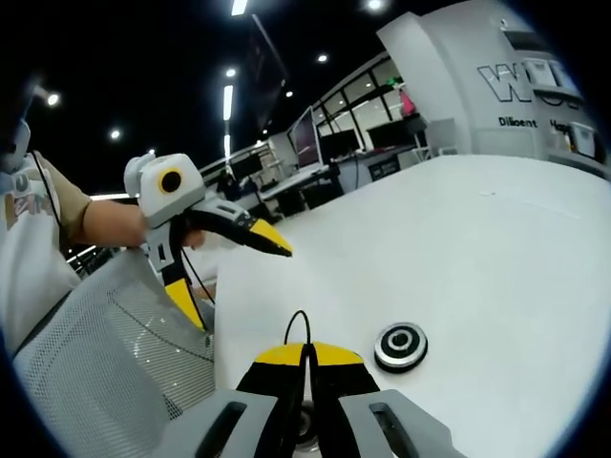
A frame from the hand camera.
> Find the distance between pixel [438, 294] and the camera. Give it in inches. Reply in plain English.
6.8 inches from the camera.
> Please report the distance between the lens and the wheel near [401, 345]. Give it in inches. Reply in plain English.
About 4.9 inches from the camera.
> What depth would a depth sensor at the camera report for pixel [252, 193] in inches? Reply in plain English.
Close to 133.3 inches.
